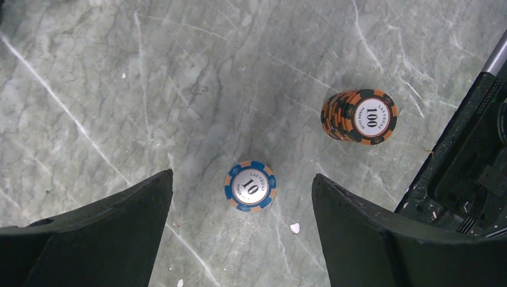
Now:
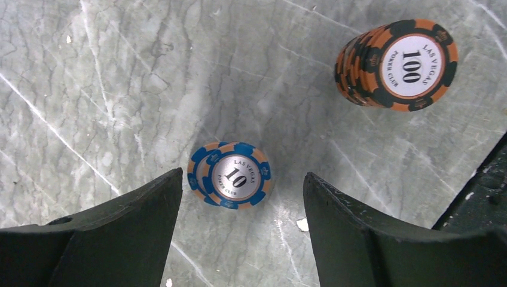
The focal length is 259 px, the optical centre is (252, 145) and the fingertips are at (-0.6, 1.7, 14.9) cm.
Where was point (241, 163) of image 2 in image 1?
[255, 175]
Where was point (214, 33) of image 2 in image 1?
[240, 82]
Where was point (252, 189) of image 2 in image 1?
[261, 196]
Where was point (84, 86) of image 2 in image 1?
[130, 113]
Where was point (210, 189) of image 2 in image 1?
[230, 196]
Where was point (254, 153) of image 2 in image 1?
[265, 168]
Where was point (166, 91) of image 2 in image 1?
[198, 121]
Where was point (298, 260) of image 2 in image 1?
[289, 258]
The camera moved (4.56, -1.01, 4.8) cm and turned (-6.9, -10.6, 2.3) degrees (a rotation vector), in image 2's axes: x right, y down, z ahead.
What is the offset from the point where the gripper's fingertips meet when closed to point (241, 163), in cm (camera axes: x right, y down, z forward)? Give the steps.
Same point in image 1: (255, 175)
Lens distortion: small
With the camera's turn undone = (255, 175) rotated by (6.9, 10.6, -2.3) degrees = (304, 143)
Disparity in x = 304 - 241 = 63 px
Pixels from centre = 304 - 252 = 52 px
Depth = (focal length * move right - pixels from centre * move ahead) / disparity = (259 * 4.56 - 52 * 4.8) / 63 = (1181.04 - 249.6) / 63 = 931.44 / 63 = 14.8 cm
Right of the camera = (x - centre x) * depth / focal length = (241 - 252) * 14.8 / 259 = -0.6 cm
Down from the camera = (y - centre y) * depth / focal length = (163 - 145) * 14.8 / 259 = 1.0 cm
Offset = (right, down, depth) - fingertips = (-0.6, 1.0, 14.8) - (-0.6, 1.7, 14.9) = (0.0, -0.7, -0.1) cm
Is that point where the fingertips would close? yes
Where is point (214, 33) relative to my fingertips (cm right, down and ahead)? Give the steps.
Same point in image 1: (240, 82)
Lens distortion: small
With the camera's turn undone = (240, 82) rotated by (6.9, 10.6, -2.3) degrees = (285, 47)
Disparity in x = 285 - 214 = 71 px
Pixels from centre = 285 - 252 = 33 px
Depth = (focal length * move right - pixels from centre * move ahead) / disparity = (259 * 4.56 - 33 * 4.8) / 71 = (1181.04 - 158.4) / 71 = 1022.64 / 71 = 14.4 cm
Right of the camera = (x - centre x) * depth / focal length = (214 - 252) * 14.4 / 259 = -2.1 cm
Down from the camera = (y - centre y) * depth / focal length = (33 - 145) * 14.4 / 259 = -6.2 cm
Offset = (right, down, depth) - fingertips = (-2.1, -6.2, 14.4) - (-0.6, 1.7, 14.9) = (-1.5, -7.9, -0.5) cm
Is that point where the fingertips would close? no
